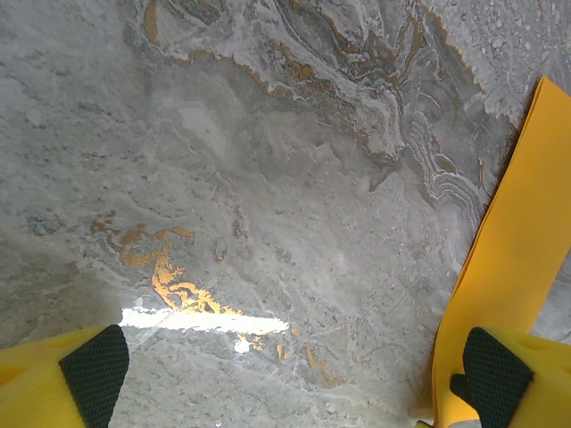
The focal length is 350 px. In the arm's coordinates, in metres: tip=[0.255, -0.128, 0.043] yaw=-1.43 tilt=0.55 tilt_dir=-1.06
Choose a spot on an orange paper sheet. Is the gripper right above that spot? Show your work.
Orange paper sheet: at (522, 242)
Going straight down, the gripper lands at: (247, 294)
Error right in the picture ≈ 0.168 m
Error up in the picture ≈ -0.009 m, after correcting for the viewing angle (in raw pixels, the point is above the landing spot)
Picture right, in the arm's axes = (cos(yaw), sin(yaw)) = (cos(-1.43), sin(-1.43)) = (0.140, -0.990)
Picture up, in the arm's axes = (-sin(yaw), cos(yaw)) = (0.990, 0.140)
Move = error right × picture right + error up × picture up = 0.168 × (0.140, -0.990) + (-0.009) × (0.990, 0.140) = (0.015, -0.168) m
Goal = tip + move = (0.255, -0.128) + (0.015, -0.168) = (0.270, -0.296) m
Distance to move = √(0.015² + (-0.168)²) = 0.169 m
Lined up (within 0.02 m)? 0.169 ≥ 0.02, so no
